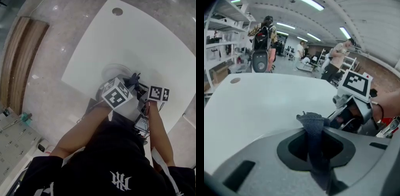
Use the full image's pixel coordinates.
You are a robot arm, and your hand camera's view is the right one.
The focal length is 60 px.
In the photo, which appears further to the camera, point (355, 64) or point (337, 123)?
point (355, 64)

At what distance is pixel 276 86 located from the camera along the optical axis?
0.293m

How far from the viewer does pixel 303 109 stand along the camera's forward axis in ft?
0.784

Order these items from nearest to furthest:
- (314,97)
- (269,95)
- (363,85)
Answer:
(363,85), (269,95), (314,97)

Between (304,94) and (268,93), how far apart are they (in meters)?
0.173

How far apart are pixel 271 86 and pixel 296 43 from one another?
6635 mm

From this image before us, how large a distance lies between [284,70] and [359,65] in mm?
4529

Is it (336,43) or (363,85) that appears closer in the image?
(363,85)

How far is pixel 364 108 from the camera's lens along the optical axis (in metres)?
0.079

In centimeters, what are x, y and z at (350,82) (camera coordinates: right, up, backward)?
(11.1, 3.8, -10.9)

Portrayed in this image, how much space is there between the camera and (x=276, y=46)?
1.842 m

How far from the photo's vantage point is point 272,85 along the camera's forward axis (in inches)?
11.40

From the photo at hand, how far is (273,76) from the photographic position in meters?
0.348

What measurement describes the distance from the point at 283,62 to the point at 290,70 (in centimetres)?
128.1

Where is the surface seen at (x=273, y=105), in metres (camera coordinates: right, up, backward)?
(-0.102, -0.028, -0.209)

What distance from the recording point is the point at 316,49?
4.943 metres

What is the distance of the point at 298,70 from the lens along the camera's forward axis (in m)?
3.652
